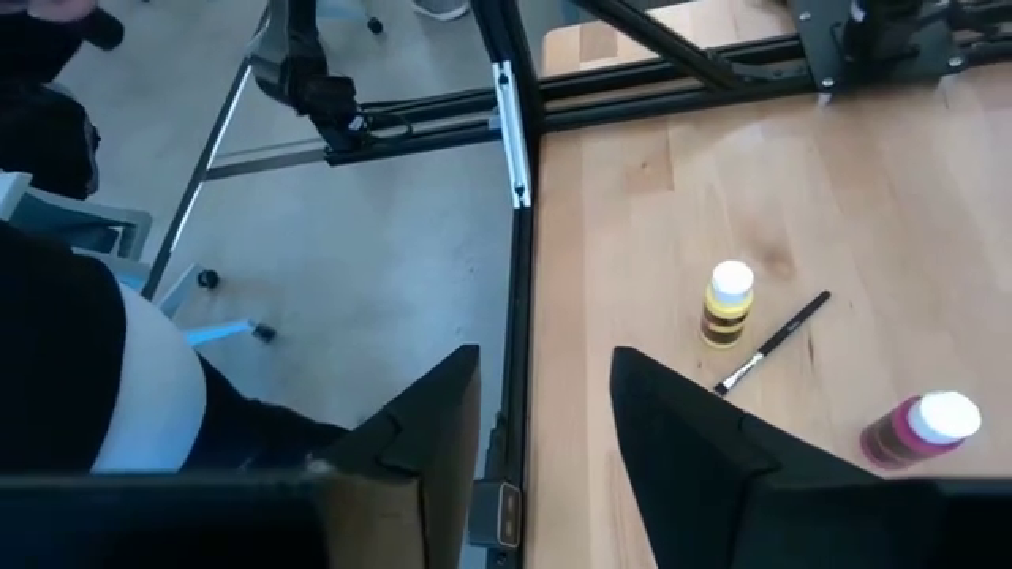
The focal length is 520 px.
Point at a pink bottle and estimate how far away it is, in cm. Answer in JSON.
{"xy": [925, 427], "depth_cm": 29.4}
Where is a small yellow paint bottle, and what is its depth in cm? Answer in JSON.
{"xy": [729, 291], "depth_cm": 36.0}
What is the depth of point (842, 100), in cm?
52.4
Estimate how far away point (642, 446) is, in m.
0.087
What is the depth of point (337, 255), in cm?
175.9
